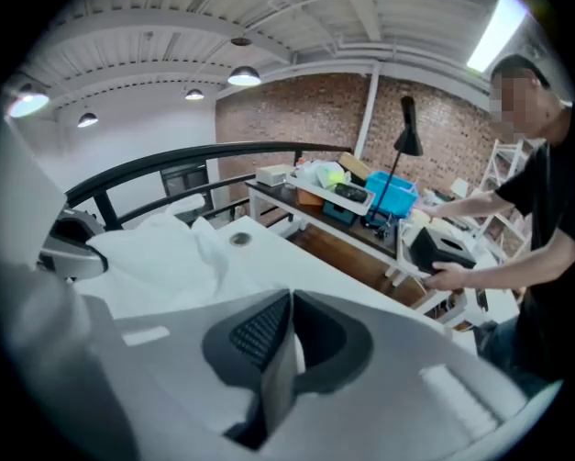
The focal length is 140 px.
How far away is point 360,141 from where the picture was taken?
73.18 inches

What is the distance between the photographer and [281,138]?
2.957 metres

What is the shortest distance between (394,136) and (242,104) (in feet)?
13.818

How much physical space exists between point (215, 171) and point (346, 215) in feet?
21.938

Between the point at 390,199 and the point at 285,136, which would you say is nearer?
the point at 390,199

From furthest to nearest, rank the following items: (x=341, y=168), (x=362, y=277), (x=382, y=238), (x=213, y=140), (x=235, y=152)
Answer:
(x=213, y=140), (x=362, y=277), (x=235, y=152), (x=341, y=168), (x=382, y=238)

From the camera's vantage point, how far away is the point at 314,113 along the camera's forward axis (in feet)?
7.238

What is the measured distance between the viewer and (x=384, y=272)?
1238mm

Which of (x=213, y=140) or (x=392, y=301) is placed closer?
(x=392, y=301)

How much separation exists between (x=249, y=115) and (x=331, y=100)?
2.517 m

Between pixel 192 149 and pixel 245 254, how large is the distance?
1.997 ft

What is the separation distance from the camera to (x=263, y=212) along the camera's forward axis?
1227mm

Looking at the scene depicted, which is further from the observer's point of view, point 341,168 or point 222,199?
point 222,199

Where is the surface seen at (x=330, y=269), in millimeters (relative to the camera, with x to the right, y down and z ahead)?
(111, 102, 344)

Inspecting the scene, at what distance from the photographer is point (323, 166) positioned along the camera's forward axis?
0.531 meters

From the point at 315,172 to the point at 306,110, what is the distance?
279.9 cm

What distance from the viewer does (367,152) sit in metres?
1.979

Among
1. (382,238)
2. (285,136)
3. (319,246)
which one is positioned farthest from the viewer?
(285,136)

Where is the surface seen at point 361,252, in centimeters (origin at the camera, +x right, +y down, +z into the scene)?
(84.7, 25.3, 145.7)

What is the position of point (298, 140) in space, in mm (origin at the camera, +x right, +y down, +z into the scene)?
(236, -2001, 2703)

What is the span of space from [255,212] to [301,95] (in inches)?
117.77

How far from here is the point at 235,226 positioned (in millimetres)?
454

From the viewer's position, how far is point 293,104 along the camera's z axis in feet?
7.676
